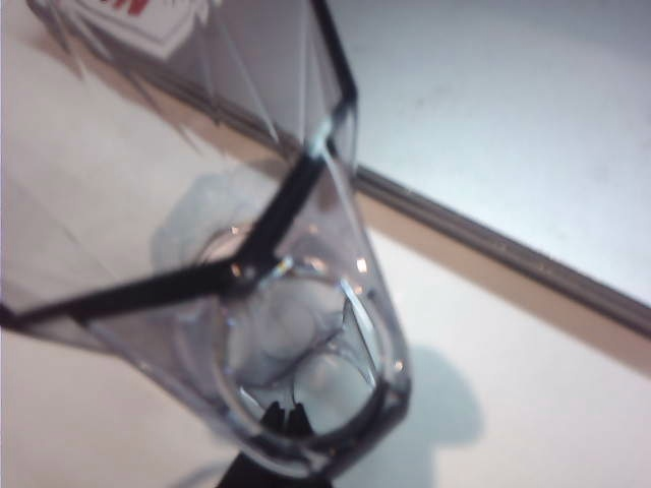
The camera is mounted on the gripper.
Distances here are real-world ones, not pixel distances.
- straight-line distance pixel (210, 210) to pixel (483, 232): 10.3 cm.
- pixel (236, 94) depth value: 18.3 cm.
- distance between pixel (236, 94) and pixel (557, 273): 13.4 cm.
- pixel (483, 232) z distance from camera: 15.1 cm.
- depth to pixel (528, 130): 15.9 cm.
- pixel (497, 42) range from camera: 17.6 cm.
